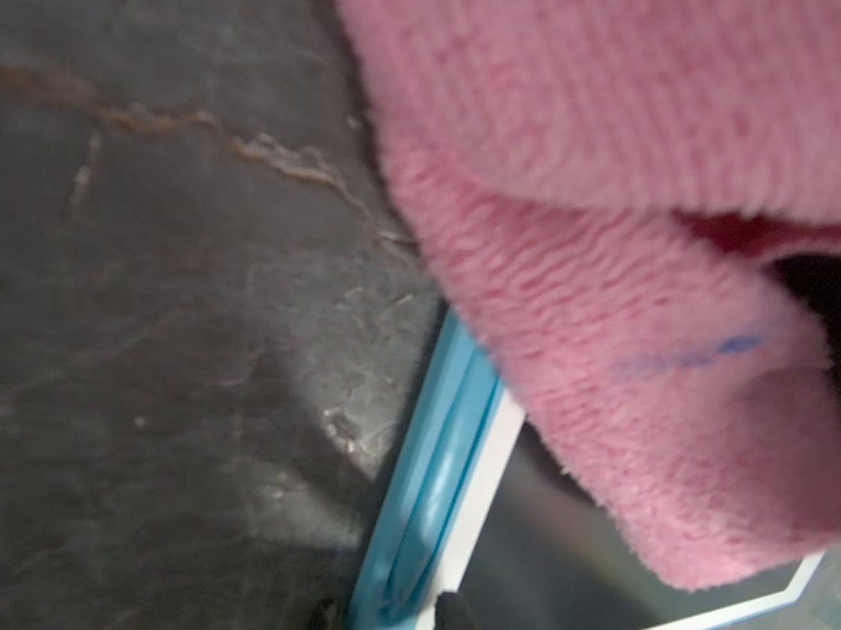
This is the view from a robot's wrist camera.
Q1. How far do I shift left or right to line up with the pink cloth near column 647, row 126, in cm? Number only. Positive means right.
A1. +2.9

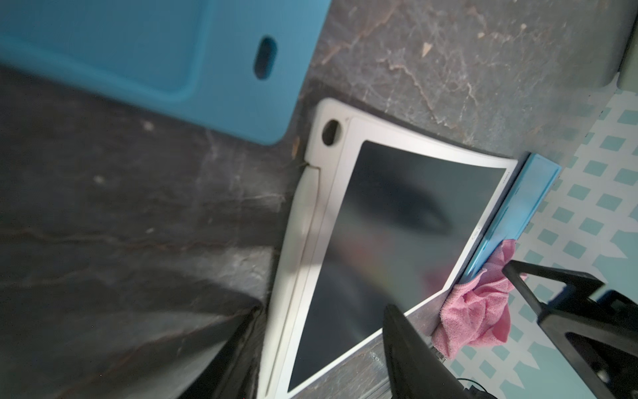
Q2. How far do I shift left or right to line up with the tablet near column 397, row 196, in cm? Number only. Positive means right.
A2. +3.6

